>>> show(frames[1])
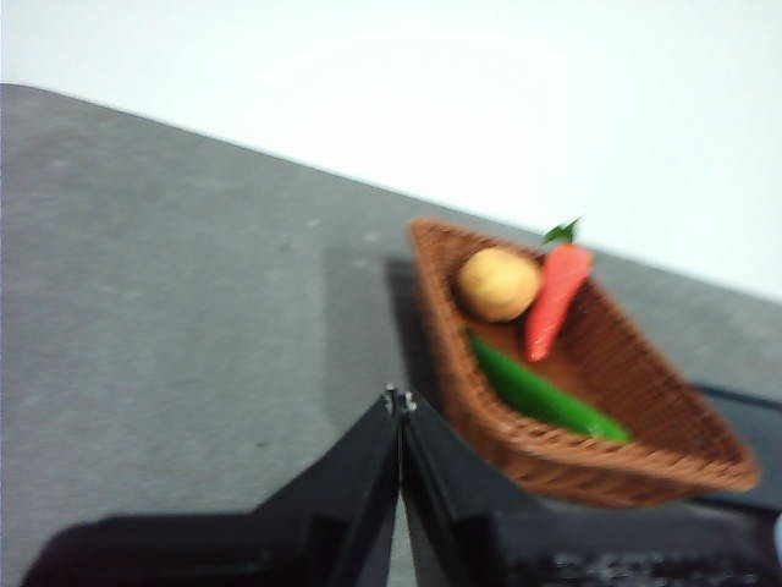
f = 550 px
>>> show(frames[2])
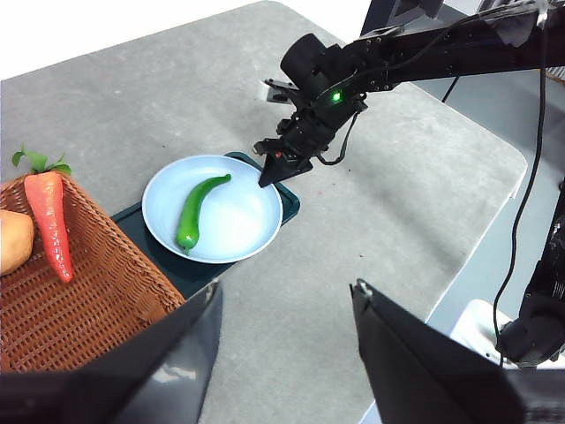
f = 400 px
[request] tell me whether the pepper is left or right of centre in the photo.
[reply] Left.
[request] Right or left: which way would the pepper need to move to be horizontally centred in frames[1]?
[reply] Left.
